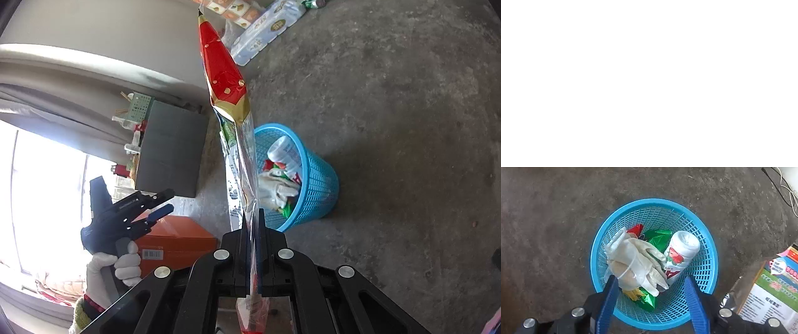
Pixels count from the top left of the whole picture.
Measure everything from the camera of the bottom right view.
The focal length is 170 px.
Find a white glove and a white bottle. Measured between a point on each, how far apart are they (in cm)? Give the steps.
White glove: pixel (638, 261), depth ≈ 35.5 cm
White bottle: pixel (681, 251), depth ≈ 34.0 cm
Offset across the image ≈ 9.0 cm
Depth offset = 35.5 − 34.0 = 1.5 cm
Total distance = √(offset across the image² + depth offset²) = √(9.0² + 1.5²) = 9.1 cm
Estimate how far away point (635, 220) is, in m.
0.372
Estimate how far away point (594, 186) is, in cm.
53.5
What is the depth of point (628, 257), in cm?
35.5
